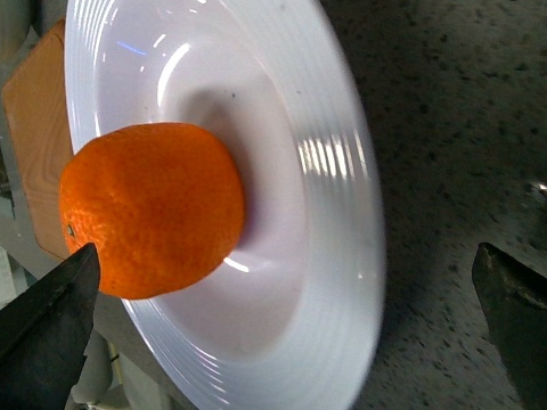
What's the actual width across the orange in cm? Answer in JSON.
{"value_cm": 6.9}

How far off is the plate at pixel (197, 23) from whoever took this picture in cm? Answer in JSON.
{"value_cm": 17.7}

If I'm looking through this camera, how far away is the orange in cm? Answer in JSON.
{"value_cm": 15.8}

